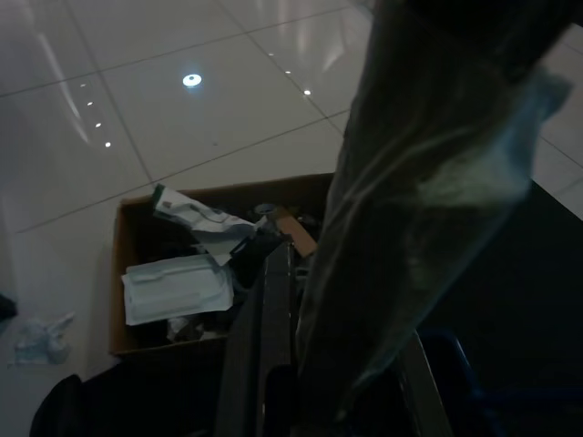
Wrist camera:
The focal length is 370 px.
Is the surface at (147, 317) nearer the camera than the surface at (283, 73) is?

Yes

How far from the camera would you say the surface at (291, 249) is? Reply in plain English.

The picture puts the surface at (291, 249) at a depth of 9.4 cm.

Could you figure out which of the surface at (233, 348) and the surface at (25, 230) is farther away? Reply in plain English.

For the surface at (233, 348) versus the surface at (25, 230), the deeper object is the surface at (25, 230).

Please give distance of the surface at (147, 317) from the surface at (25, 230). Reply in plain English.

The straight-line distance between the surface at (147, 317) and the surface at (25, 230) is 42.5 cm.

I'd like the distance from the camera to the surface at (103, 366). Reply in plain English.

The picture puts the surface at (103, 366) at a depth of 66.6 cm.

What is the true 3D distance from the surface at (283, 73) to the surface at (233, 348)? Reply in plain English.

As the crow flies, the surface at (283, 73) to the surface at (233, 348) is 113.7 cm.

